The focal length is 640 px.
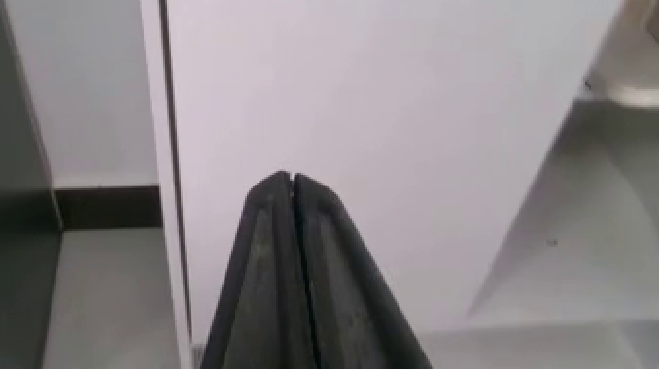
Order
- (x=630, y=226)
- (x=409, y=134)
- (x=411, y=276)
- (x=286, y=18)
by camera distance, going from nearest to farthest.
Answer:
(x=286, y=18), (x=409, y=134), (x=411, y=276), (x=630, y=226)

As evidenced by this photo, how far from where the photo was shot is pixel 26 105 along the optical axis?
0.709 meters

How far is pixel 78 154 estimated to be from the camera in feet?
2.655

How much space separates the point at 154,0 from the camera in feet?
1.167

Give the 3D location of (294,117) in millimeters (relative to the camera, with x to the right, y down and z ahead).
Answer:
(-26, -44, 437)

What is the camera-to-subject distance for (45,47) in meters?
0.699

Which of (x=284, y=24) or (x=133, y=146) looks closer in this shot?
(x=284, y=24)

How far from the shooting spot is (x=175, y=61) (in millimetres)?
386

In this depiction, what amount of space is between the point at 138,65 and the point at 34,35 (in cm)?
11.9

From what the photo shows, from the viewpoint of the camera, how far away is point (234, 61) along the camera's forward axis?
396 mm

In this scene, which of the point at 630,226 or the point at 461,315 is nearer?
the point at 461,315

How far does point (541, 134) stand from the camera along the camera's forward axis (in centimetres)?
49.6

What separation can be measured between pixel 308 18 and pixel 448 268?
29.8 cm

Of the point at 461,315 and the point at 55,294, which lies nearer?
the point at 461,315

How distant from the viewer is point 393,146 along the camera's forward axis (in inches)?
18.74

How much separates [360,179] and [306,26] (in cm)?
14.3

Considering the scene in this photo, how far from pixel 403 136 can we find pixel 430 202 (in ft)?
0.261

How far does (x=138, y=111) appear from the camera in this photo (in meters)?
0.782

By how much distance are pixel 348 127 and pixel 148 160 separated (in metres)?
0.463

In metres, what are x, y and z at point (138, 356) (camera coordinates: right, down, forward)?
(-0.239, 0.215, 0.771)

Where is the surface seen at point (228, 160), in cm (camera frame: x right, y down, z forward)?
(-7.3, -1.7, 45.2)

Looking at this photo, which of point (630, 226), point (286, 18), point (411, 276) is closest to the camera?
point (286, 18)

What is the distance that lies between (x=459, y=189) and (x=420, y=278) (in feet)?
0.375
